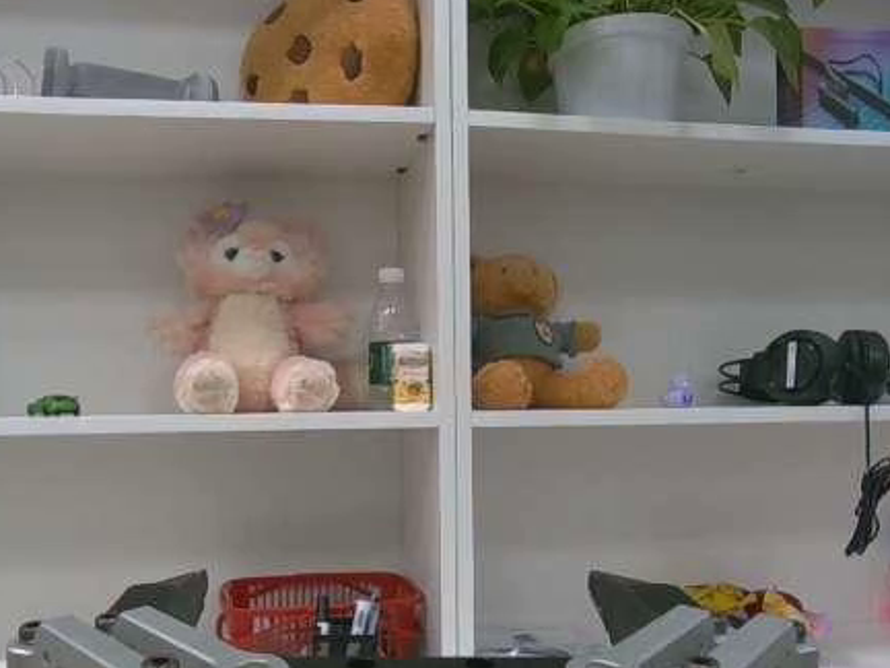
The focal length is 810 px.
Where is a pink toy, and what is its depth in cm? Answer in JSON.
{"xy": [254, 324], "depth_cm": 99.2}
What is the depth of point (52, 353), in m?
1.090
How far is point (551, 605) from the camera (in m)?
1.188
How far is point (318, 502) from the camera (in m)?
1.140
